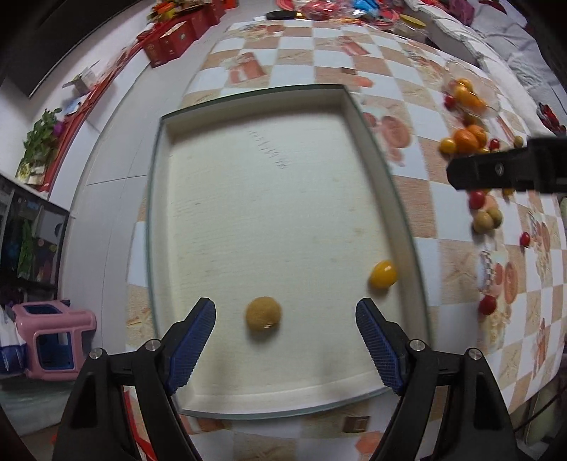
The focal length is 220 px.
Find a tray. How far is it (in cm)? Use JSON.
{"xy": [272, 191], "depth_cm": 19.4}
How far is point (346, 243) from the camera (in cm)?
18.1
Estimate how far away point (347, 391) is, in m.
0.14
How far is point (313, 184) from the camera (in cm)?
19.4
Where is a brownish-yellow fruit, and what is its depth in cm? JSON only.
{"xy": [264, 311], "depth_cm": 15.6}
